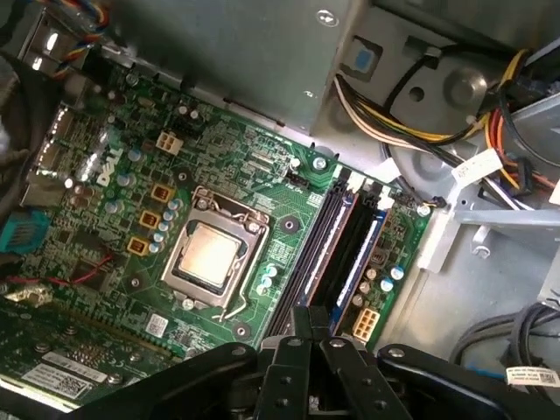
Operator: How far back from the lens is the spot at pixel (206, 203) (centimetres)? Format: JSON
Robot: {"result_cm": 22.1}
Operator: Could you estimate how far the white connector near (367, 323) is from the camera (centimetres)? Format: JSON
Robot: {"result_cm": 21.0}
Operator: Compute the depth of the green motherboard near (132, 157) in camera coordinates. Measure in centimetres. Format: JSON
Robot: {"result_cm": 21.4}
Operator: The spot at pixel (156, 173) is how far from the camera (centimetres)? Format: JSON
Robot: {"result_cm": 22.2}
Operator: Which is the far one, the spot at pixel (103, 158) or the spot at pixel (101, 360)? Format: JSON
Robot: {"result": "spot at pixel (103, 158)"}
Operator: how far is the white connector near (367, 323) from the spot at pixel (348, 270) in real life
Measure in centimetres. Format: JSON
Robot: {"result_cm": 3.7}
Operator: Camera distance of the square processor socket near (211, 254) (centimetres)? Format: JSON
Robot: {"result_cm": 21.7}
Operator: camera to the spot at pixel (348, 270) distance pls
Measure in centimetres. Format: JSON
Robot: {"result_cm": 20.1}
